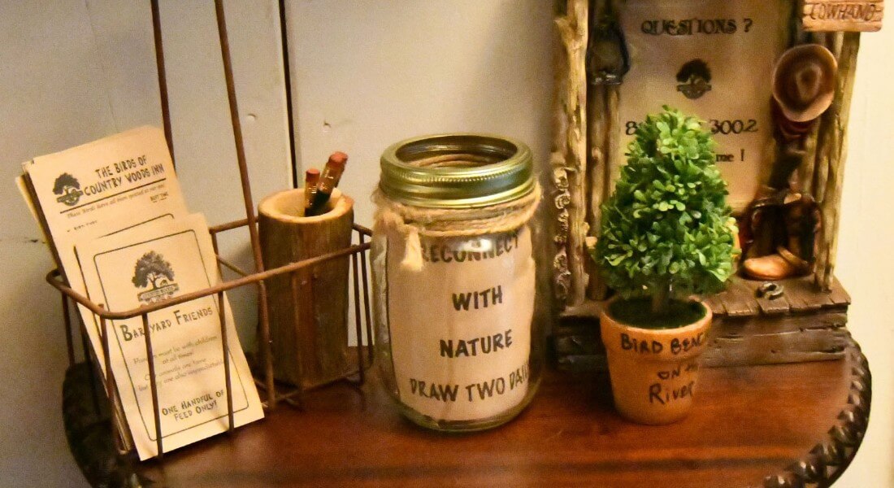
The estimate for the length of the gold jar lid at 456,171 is 8 centimeters.
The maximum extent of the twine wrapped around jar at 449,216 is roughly 9 centimeters.
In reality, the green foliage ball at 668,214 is 7 centimeters wide.
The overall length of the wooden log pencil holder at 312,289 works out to 12 centimeters.
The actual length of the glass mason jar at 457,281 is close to 17 centimeters.
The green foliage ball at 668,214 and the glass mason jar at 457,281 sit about 12 centimeters from each other.
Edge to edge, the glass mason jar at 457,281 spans 9 centimeters.
